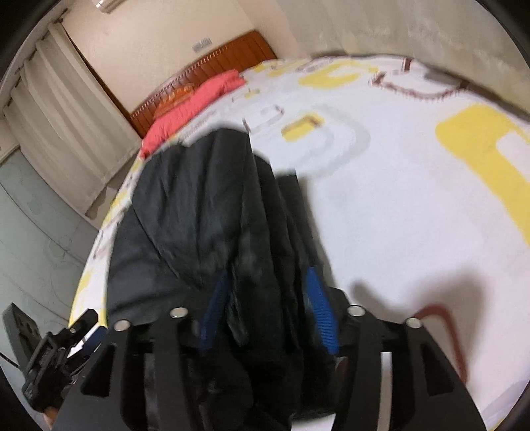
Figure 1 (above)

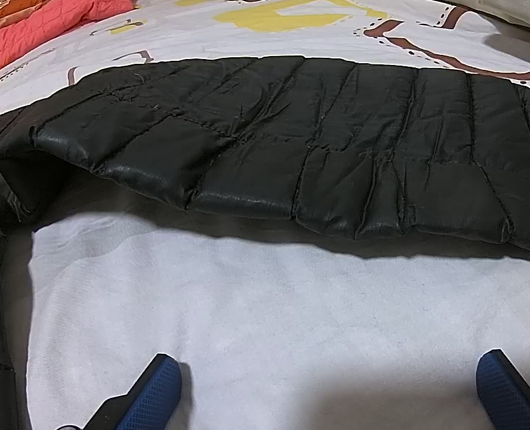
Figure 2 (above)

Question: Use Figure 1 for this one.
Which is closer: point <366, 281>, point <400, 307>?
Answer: point <400, 307>

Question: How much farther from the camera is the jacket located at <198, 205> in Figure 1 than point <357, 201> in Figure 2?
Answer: 4.3 cm

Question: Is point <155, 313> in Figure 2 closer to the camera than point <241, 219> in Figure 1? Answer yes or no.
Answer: yes

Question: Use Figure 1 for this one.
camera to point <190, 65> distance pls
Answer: 122.9 cm

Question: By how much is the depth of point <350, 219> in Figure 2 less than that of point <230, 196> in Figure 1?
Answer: 4.4 cm

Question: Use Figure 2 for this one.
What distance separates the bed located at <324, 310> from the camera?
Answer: 11.2 cm

